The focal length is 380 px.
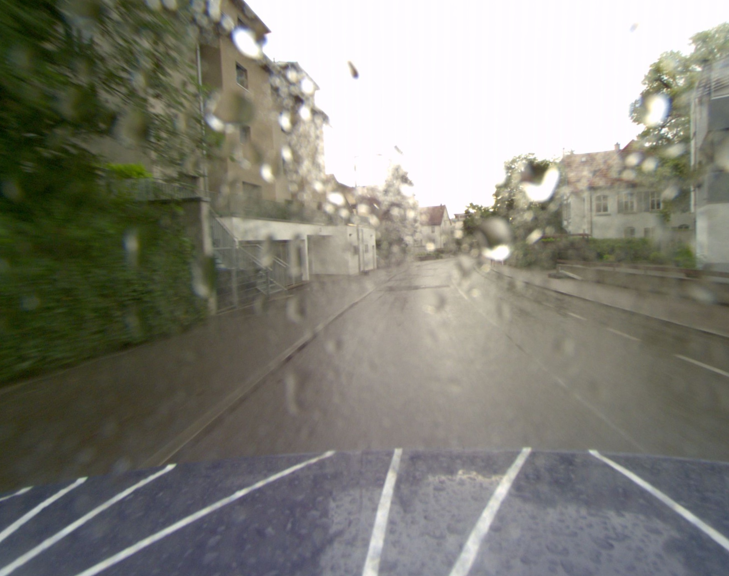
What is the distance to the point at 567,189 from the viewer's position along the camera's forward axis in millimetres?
45836

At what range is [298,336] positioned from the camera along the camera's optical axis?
7815 mm

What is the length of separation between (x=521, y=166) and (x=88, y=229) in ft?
193

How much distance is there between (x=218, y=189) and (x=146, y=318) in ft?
39.3

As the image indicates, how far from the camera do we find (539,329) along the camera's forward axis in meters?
7.77

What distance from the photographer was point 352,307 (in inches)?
469

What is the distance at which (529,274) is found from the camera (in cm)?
2259

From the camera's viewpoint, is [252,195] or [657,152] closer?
[252,195]

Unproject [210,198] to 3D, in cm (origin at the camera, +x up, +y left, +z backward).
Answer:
(406, 676, -1745)

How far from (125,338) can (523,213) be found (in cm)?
5361

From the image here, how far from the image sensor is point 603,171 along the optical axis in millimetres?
36215

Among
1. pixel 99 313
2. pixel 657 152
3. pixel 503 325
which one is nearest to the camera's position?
pixel 99 313

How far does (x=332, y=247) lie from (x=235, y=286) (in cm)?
1547

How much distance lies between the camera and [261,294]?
12.5 meters

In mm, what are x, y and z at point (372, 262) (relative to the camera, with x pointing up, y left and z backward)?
(2281, -909, -32944)

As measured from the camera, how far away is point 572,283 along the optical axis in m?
15.8

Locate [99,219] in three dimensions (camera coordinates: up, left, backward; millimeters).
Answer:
(1385, 5142, -7902)

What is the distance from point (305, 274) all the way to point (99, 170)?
44.8 ft

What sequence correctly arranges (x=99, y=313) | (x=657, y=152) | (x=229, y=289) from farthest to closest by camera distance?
(x=657, y=152)
(x=229, y=289)
(x=99, y=313)

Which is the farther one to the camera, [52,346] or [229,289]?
[229,289]

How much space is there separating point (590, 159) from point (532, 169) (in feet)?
35.9

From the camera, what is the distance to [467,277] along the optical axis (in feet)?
75.6

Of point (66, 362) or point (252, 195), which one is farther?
point (252, 195)
